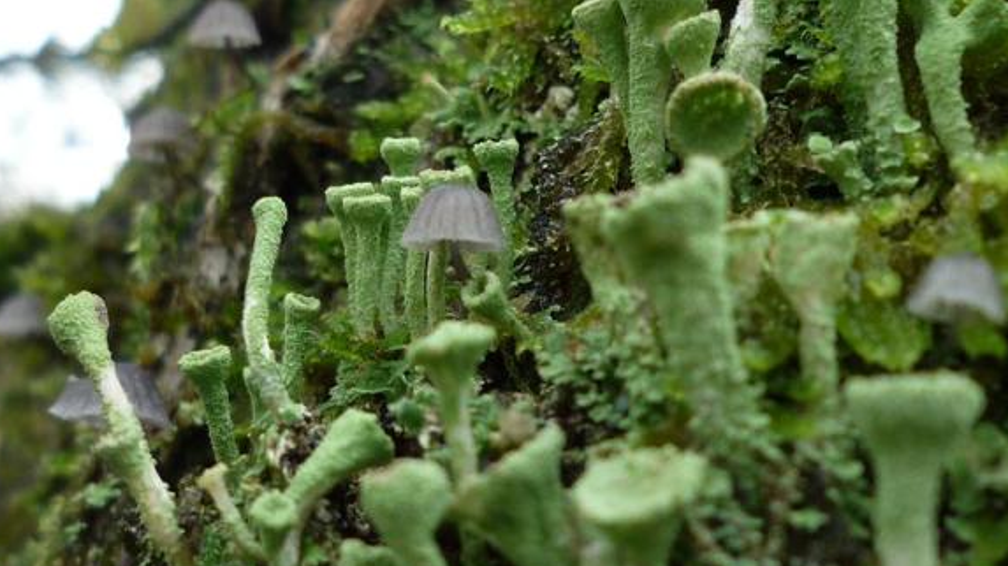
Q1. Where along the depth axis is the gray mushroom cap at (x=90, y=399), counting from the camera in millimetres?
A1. 141 mm, roughly.

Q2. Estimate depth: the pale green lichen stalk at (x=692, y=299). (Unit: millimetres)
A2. The pale green lichen stalk at (x=692, y=299) sits about 87 mm away.

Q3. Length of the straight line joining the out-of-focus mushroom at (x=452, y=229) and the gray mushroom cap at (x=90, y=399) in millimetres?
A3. The distance is about 49 mm.

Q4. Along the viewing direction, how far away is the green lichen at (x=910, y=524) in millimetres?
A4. I'd estimate 82 mm.

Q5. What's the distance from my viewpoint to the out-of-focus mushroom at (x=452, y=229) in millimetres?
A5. 106 mm, roughly.

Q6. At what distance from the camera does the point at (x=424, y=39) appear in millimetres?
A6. 155 mm, roughly.

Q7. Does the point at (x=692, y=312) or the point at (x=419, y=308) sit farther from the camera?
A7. It would be the point at (x=419, y=308).

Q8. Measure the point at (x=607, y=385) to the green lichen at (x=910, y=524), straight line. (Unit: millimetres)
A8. Looks like 22 mm.

